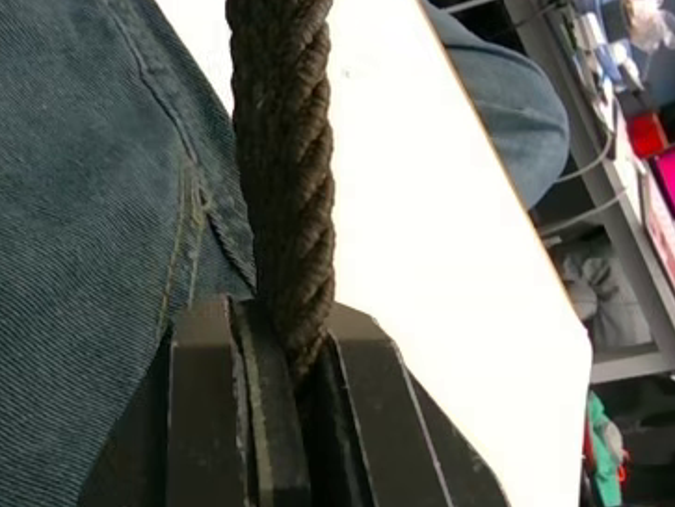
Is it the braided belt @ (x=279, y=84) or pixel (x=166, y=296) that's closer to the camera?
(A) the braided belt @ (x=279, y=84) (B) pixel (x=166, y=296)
A

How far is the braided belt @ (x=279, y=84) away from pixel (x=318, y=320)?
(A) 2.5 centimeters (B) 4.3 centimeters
A

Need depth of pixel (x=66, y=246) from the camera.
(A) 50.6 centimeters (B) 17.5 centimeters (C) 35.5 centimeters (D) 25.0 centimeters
B

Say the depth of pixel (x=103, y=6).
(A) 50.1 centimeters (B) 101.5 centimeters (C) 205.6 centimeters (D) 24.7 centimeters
D

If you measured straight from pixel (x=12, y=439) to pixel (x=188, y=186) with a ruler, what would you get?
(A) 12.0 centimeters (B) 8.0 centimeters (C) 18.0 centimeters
A

